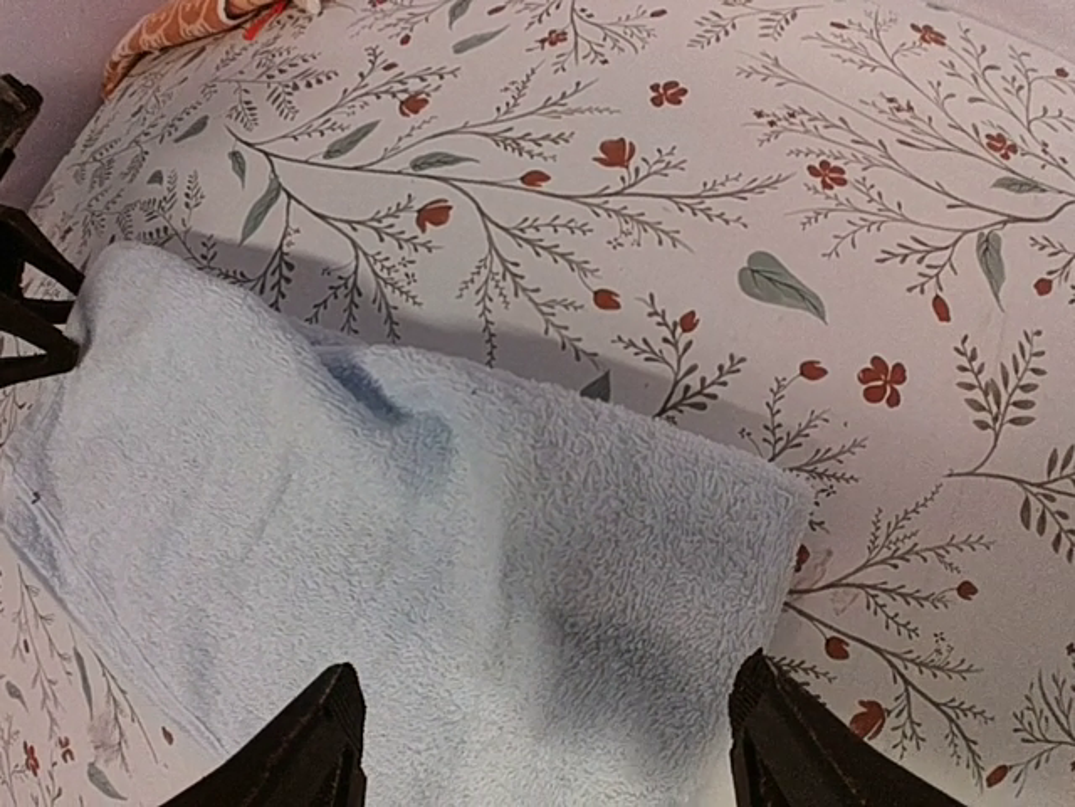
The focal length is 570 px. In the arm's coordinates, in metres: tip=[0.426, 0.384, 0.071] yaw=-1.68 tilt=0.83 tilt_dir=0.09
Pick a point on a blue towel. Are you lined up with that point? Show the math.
Blue towel: pixel (256, 496)
Spot straight below the gripper: (587, 666)
Offset right in the picture ≈ -0.108 m
Offset up in the picture ≈ 0.050 m
Picture right, in the arm's axes = (cos(yaw), sin(yaw)) = (cos(-1.68), sin(-1.68)) = (-0.109, -0.994)
Picture up, in the arm's axes = (-sin(yaw), cos(yaw)) = (0.994, -0.109)
Move = offset right × picture right + offset up × picture up = -0.108 × (-0.109, -0.994) + 0.050 × (0.994, -0.109) = (0.061, 0.102) m
Target = tip + move = (0.426, 0.384) + (0.061, 0.102) = (0.487, 0.486) m
Distance to move = √(0.061² + 0.102²) = 0.119 m
Lined up (within 0.02 m)? 0.119 ≥ 0.02, so no
